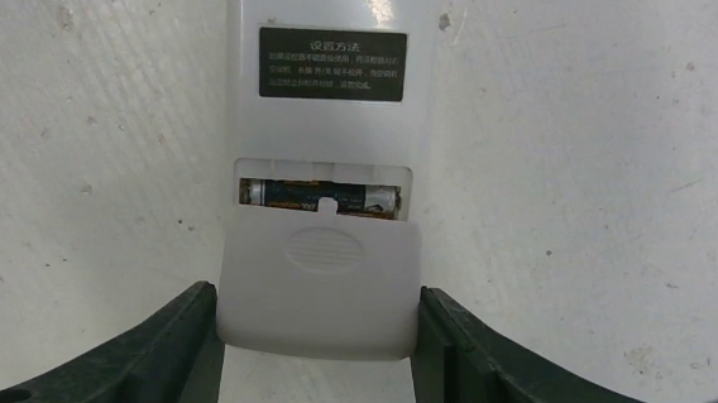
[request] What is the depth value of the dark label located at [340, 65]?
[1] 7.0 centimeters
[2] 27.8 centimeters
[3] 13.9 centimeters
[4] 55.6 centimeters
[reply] 3
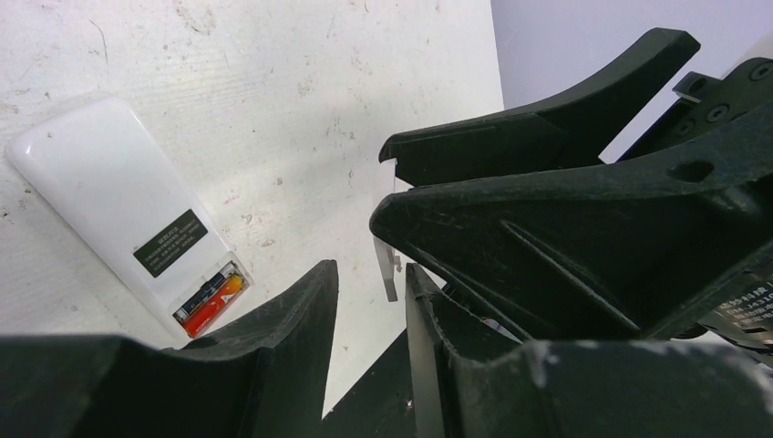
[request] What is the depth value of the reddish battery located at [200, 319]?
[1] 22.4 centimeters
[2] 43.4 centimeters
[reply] 1
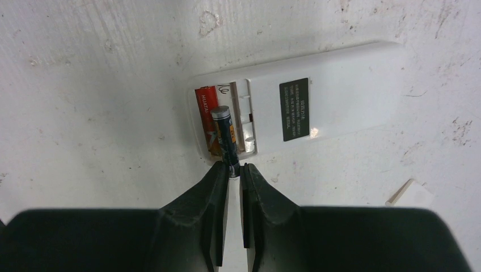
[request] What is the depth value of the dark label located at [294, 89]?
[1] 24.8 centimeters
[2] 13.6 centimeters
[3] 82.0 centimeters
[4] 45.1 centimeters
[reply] 2
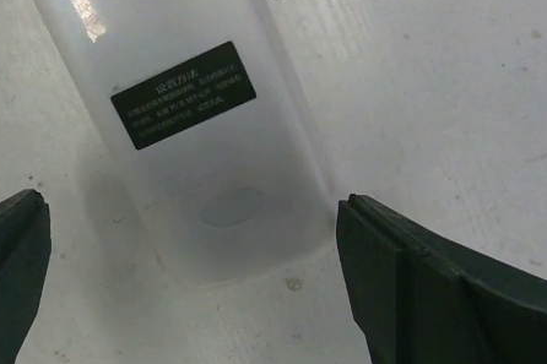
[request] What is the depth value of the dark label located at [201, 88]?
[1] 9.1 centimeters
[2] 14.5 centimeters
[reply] 2
